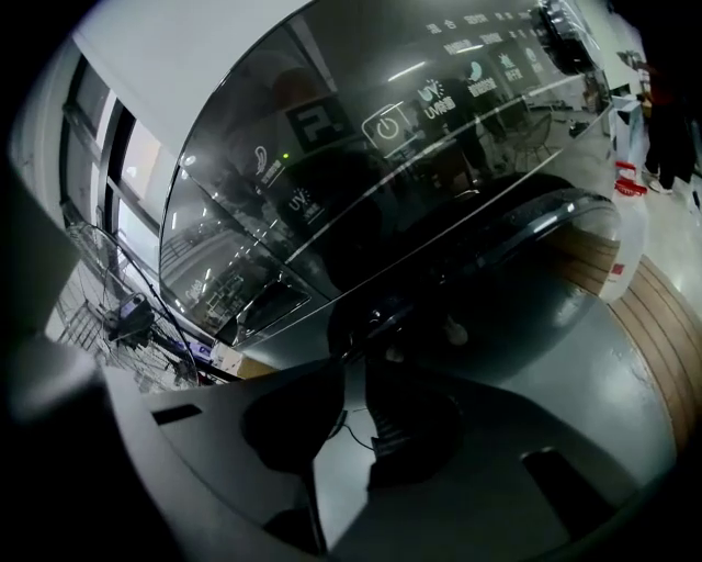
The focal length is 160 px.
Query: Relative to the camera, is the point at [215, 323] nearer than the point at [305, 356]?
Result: Yes.
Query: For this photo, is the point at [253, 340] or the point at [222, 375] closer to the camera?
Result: The point at [253, 340].
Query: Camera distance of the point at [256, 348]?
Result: 18.2 cm.
